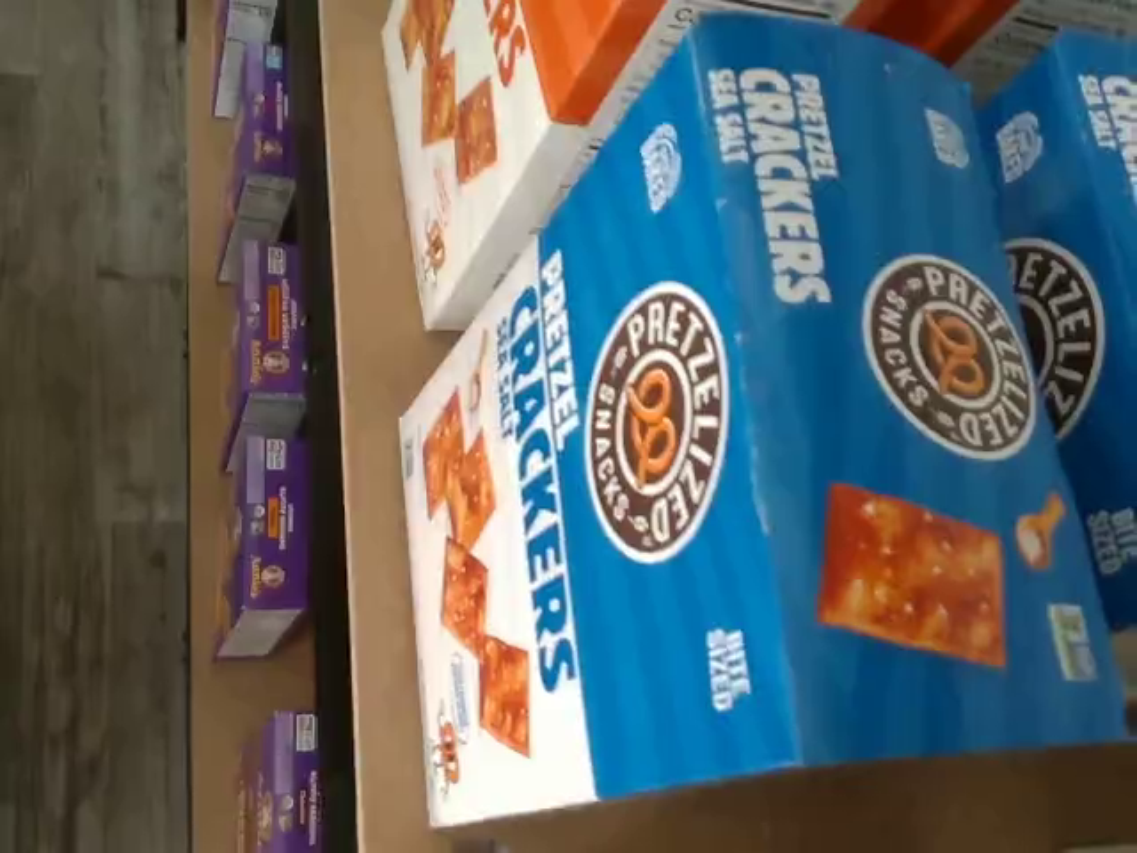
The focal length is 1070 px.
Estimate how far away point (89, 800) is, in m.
0.94
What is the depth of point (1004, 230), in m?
0.27
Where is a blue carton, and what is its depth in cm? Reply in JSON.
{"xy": [743, 519], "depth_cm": 18.4}
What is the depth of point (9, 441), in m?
1.03
